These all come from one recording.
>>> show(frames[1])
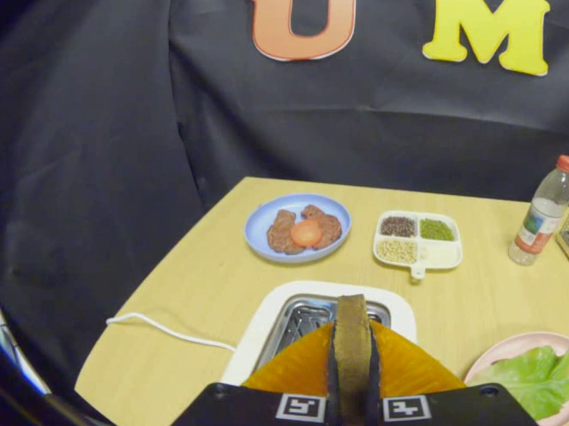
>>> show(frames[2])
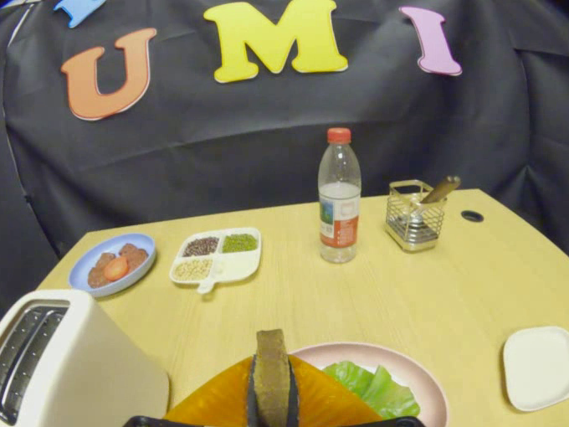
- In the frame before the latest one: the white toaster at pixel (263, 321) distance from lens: 200 millimetres
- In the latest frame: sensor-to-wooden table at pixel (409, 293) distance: 347 millimetres
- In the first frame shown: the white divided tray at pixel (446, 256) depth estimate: 399 millimetres
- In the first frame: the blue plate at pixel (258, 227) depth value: 538 millimetres
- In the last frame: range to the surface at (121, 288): 383 millimetres
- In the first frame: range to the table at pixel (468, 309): 311 millimetres
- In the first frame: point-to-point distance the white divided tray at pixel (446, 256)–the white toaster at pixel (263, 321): 350 millimetres
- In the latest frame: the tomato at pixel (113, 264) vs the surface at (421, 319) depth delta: 134 millimetres
